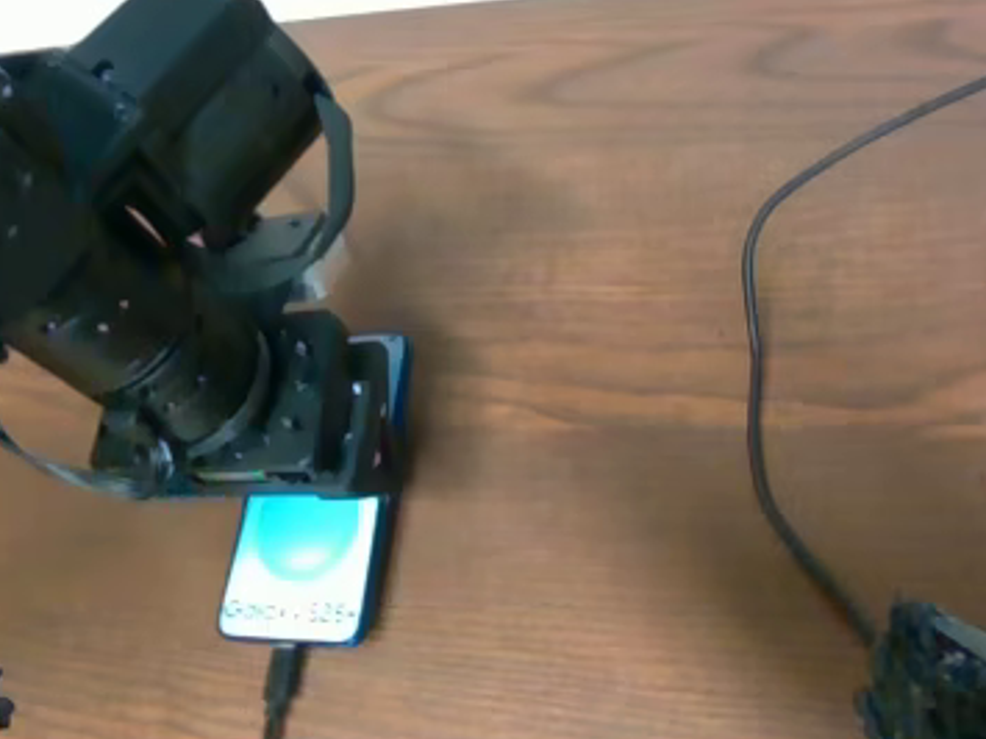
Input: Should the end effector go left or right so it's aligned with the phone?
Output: left
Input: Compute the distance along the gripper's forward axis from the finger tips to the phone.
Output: 0.263 m
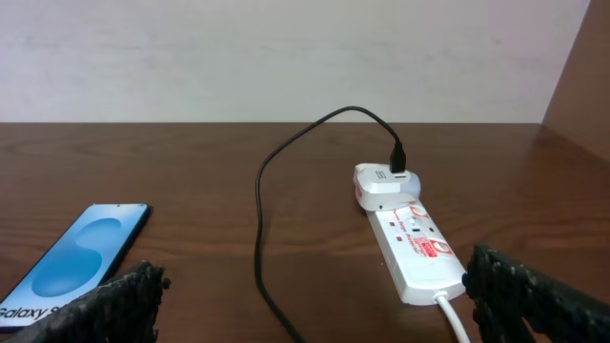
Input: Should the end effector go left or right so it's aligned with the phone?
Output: left
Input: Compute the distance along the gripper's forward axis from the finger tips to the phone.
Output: 0.155 m
